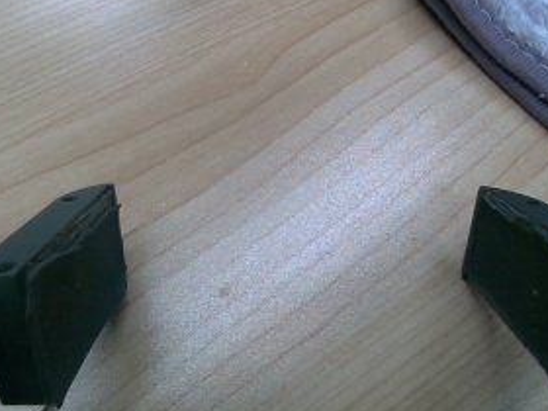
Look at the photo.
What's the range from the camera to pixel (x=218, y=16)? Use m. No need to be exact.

0.14 metres.

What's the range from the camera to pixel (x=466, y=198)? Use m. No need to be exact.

0.11 metres.

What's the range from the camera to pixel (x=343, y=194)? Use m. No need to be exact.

0.11 metres.

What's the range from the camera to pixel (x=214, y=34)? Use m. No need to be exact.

0.14 metres.

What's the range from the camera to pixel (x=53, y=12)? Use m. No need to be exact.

0.14 metres.

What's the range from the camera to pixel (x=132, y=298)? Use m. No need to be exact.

0.10 metres.

